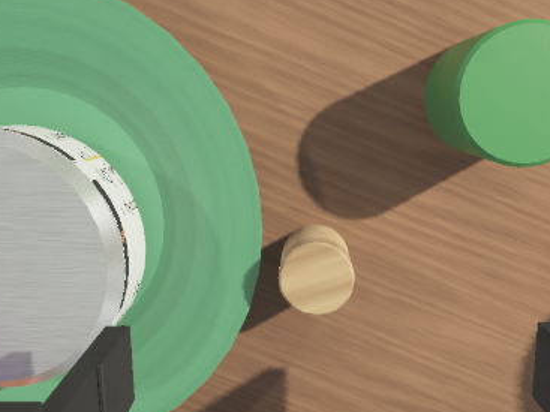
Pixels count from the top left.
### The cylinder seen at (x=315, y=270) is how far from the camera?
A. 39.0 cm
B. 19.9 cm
B.

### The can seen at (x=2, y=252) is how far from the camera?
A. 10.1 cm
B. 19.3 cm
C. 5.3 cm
B.

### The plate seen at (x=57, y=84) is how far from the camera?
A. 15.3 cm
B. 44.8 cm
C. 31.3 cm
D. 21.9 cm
D.

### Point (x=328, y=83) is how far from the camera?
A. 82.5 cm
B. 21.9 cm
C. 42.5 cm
B.

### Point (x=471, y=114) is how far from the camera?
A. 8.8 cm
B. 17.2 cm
B.

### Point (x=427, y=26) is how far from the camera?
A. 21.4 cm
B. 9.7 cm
A.

